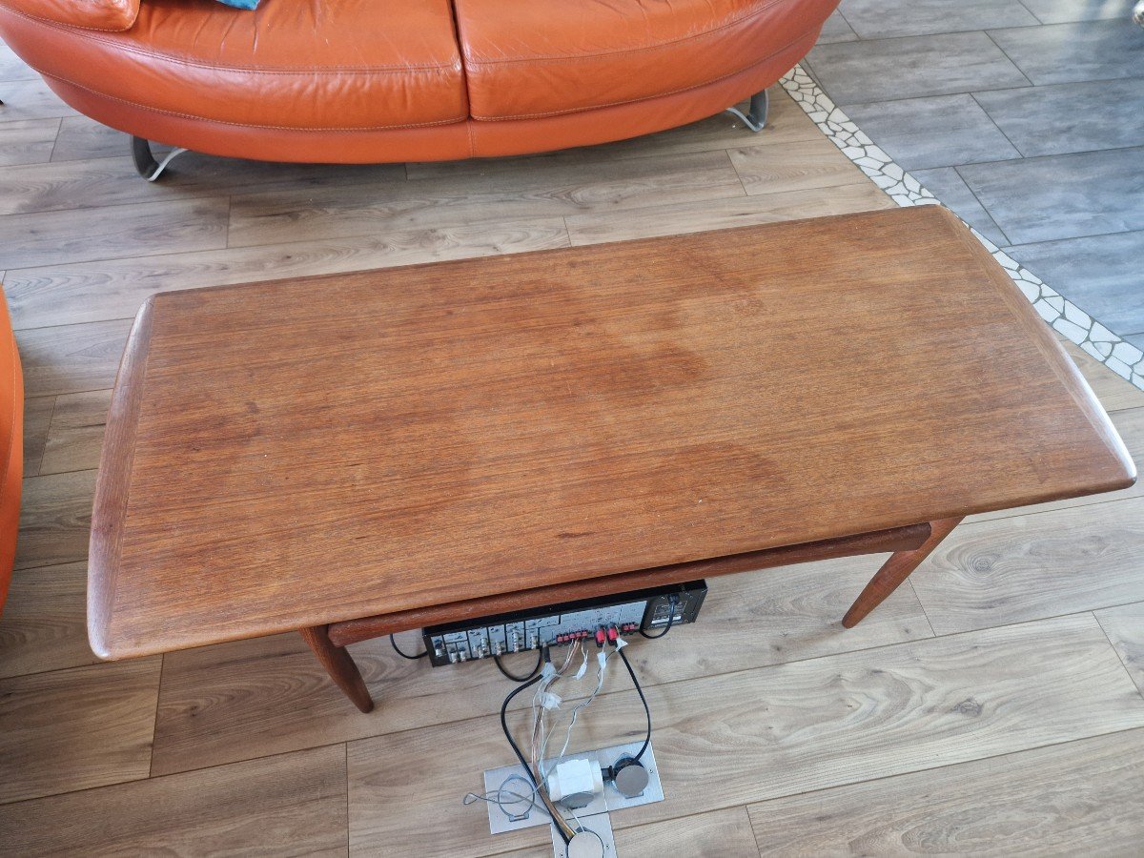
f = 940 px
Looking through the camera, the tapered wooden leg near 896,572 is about 1.6 metres away.
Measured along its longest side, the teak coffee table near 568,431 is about 1.4 metres.
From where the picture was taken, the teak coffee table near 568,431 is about 1.4 metres away.
